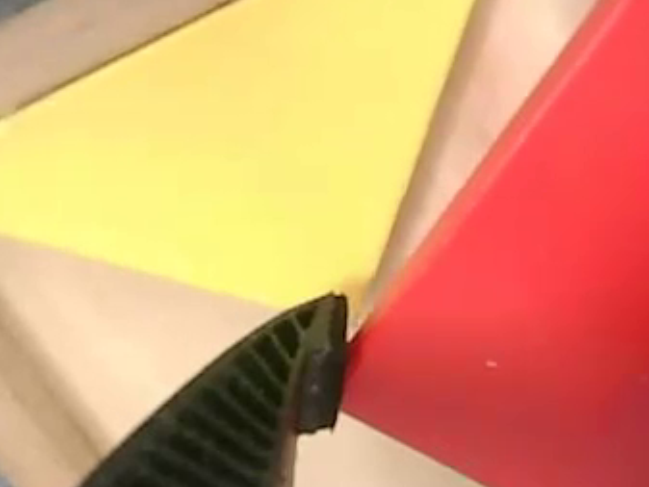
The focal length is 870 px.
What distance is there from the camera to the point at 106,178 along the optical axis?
0.406ft

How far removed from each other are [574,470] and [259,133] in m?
0.063

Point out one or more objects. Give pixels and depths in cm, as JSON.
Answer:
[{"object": "yellow triangle", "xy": [264, 131], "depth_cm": 12.1}, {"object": "red triangle", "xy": [561, 326], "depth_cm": 10.8}]

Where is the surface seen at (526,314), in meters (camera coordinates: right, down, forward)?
(0.025, 0.009, 0.108)

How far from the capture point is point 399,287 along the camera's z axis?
0.112m

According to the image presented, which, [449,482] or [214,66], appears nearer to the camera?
[214,66]

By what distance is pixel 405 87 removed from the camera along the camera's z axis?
11.9 cm

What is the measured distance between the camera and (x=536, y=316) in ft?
0.354

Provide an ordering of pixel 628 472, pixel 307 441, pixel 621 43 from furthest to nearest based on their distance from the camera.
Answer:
pixel 307 441 > pixel 628 472 > pixel 621 43

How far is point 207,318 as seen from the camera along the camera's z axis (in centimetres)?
13.8

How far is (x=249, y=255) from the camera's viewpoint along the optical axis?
0.128 m

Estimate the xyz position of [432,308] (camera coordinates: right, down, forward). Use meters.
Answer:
(0.014, 0.008, 0.110)

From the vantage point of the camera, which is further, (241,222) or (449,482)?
(449,482)

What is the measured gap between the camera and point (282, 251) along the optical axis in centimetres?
12.8

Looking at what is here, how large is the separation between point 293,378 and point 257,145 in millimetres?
34

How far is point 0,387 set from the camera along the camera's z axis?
0.137 metres

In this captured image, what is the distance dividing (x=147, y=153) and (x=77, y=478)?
5.4 cm

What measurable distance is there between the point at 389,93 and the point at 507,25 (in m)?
0.021
